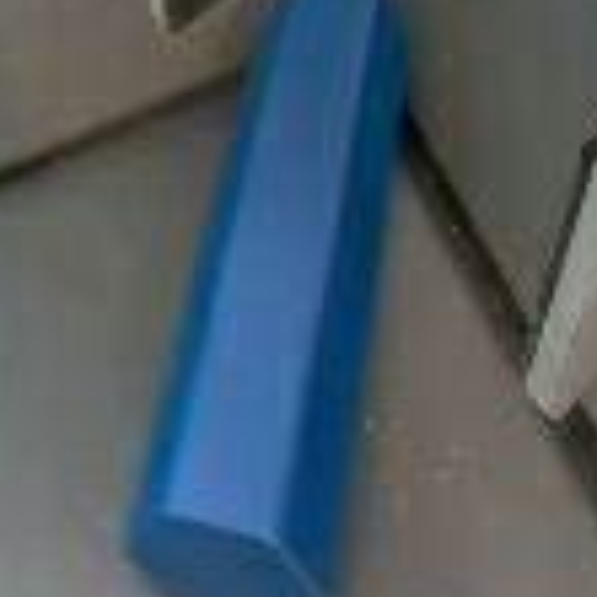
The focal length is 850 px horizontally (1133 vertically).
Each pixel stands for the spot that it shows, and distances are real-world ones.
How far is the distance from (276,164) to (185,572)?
3.35 inches

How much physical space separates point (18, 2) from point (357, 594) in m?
0.175

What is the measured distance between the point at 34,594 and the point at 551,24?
0.642 ft

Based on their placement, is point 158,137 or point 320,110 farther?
point 158,137

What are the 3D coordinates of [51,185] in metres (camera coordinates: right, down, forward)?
(-0.083, -0.028, 0.283)

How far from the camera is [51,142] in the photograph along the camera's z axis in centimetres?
28.1

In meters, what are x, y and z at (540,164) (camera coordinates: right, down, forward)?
(0.074, -0.031, 0.256)

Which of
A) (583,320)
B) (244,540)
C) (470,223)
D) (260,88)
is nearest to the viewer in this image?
(583,320)

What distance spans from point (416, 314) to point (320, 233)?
0.057m

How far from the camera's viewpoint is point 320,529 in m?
0.197

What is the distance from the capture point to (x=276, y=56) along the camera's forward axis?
25.0 centimetres

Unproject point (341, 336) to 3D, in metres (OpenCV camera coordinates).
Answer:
(0.011, 0.007, 0.217)

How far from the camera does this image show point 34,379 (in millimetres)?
250

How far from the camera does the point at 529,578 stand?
22.7 centimetres

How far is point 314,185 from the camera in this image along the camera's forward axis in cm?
22.8

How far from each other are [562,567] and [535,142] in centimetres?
9.6

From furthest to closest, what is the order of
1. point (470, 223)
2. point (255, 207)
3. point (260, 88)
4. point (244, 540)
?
point (470, 223) → point (260, 88) → point (255, 207) → point (244, 540)

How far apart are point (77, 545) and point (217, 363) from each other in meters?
0.062

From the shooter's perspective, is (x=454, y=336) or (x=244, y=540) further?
(x=454, y=336)

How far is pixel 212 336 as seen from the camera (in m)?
0.204

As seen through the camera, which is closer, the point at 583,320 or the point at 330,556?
the point at 583,320

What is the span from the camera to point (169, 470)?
0.617 ft

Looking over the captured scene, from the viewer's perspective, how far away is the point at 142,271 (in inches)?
10.58
